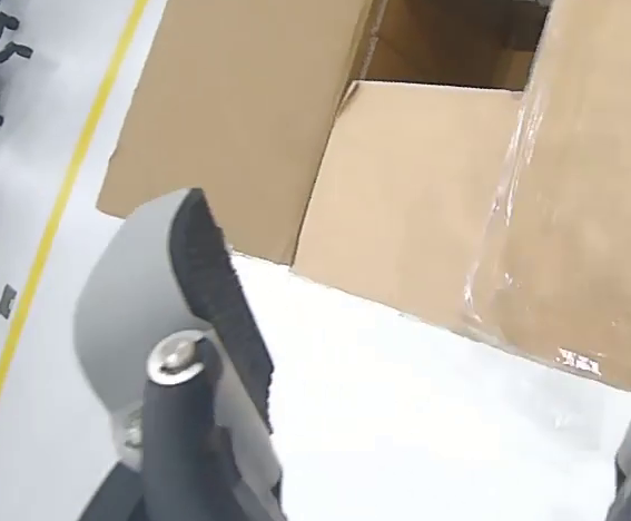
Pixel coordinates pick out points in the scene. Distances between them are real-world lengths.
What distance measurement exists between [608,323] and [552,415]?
7.53 inches

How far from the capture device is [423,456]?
42.4 cm

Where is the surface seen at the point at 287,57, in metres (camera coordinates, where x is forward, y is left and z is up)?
(0.338, 0.018, 0.127)

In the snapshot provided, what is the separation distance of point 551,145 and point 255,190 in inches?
7.21

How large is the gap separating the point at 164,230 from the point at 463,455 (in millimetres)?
360

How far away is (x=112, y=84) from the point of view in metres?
2.25

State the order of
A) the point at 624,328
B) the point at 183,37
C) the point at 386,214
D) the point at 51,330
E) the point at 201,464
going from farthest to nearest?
1. the point at 51,330
2. the point at 183,37
3. the point at 386,214
4. the point at 624,328
5. the point at 201,464

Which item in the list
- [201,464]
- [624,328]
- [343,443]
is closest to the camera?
[201,464]

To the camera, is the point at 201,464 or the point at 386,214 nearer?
the point at 201,464

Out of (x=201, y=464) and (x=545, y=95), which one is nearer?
(x=201, y=464)

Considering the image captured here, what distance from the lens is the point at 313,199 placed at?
1.053 feet

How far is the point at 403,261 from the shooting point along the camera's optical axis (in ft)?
0.89

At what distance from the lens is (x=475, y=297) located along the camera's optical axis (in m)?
0.24

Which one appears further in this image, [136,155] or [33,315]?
[33,315]

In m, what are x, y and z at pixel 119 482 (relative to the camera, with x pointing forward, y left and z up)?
(0.085, 0.028, -0.032)

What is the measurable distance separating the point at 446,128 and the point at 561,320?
0.12 m

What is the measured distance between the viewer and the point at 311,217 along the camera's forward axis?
319 millimetres

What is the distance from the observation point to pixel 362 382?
0.47 m

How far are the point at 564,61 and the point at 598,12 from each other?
0.090 ft

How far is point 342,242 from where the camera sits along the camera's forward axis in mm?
301

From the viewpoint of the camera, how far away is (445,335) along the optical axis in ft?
1.40

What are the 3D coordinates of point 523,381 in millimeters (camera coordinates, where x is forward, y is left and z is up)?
(378, -152, -91)

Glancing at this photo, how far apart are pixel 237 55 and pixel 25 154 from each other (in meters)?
2.61
